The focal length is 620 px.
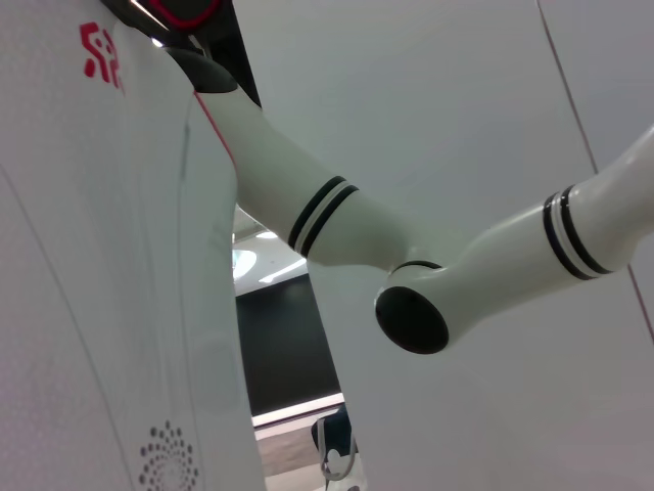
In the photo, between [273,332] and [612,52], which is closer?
[612,52]

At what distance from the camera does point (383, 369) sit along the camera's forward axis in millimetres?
862

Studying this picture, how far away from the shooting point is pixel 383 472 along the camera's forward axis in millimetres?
849

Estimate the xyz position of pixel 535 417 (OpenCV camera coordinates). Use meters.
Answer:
(0.259, 0.218, 0.800)

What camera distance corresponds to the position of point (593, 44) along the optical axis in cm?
81.6

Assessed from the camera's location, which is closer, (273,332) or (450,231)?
(450,231)

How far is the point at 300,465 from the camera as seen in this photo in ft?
14.98

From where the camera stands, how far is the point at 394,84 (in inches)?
35.11

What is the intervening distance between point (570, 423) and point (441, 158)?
1.263 ft

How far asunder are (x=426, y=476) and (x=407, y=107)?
0.51 meters

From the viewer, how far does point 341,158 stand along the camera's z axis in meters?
0.91

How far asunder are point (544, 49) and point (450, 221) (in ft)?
0.85

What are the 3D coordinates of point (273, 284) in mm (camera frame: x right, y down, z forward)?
(-532, 332, 5467)

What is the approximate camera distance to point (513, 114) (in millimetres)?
840

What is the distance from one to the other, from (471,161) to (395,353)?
28.5 cm

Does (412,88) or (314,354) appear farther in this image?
(314,354)

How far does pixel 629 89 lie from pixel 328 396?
4713 millimetres

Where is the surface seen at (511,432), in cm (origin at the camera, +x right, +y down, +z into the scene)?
(23.0, 23.9, 80.7)

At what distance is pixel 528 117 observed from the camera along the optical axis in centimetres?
83.4

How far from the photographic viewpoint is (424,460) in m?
0.83

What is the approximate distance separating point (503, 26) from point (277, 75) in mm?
333
